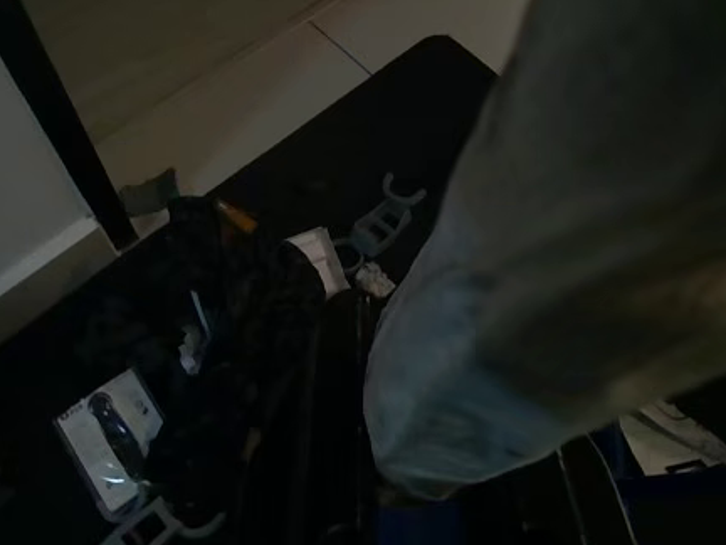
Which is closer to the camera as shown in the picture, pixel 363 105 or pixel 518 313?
pixel 518 313

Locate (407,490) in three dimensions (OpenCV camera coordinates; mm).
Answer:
(5, 23, 71)

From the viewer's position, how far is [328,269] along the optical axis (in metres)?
0.861

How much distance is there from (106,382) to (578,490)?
0.819 meters

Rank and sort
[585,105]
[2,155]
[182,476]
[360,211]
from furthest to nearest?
[360,211] → [182,476] → [2,155] → [585,105]

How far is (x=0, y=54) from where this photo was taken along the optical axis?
0.543m

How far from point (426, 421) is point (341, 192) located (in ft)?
2.843

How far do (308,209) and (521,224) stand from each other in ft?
2.836

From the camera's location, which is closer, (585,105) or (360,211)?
(585,105)

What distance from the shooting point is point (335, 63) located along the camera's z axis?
3.326ft

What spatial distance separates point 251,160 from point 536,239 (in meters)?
0.915

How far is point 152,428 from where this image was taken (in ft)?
2.608

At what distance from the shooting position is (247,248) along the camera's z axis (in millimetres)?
757

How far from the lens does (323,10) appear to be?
104.9cm

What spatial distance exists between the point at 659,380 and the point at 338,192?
875mm

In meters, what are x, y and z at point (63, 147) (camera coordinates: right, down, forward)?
(-0.306, -0.128, 0.687)

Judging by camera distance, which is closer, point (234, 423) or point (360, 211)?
point (234, 423)

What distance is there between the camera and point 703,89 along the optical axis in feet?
0.212

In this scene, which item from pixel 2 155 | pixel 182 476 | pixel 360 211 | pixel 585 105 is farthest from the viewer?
pixel 360 211

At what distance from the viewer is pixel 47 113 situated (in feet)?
2.090

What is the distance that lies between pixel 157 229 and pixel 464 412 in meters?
0.881

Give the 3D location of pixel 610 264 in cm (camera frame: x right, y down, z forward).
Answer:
(1.8, -0.1, 5.0)

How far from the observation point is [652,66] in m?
0.066
